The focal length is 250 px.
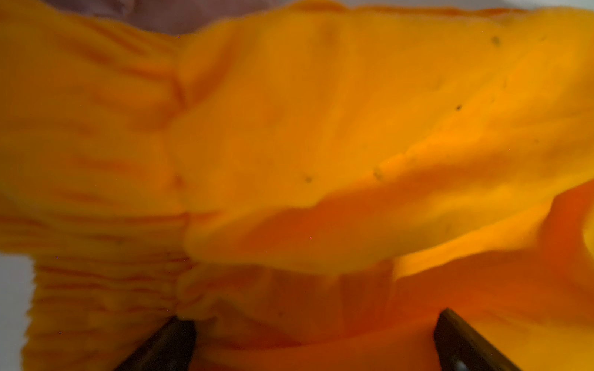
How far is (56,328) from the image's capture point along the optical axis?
0.081 m

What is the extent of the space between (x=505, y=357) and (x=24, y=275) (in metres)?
0.151

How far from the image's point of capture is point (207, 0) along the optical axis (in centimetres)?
9.2

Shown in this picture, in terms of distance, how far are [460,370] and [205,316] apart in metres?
0.088

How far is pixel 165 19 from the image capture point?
0.291ft

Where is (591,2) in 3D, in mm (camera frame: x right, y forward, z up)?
(261, 199, 151)

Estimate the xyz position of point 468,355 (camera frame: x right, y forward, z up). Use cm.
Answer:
(5.3, 7.4, -4.9)

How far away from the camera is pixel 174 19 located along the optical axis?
8.9cm

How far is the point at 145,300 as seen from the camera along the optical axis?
88 mm

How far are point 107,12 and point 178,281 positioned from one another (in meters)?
0.082

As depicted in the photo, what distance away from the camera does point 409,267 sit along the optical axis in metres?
0.120

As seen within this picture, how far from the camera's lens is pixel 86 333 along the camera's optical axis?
8.3 cm

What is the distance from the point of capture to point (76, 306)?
0.271ft

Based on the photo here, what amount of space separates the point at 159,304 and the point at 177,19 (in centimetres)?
9.3

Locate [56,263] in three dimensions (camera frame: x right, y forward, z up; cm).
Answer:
(-7.3, 8.2, -2.2)

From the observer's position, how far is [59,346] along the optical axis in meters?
0.081
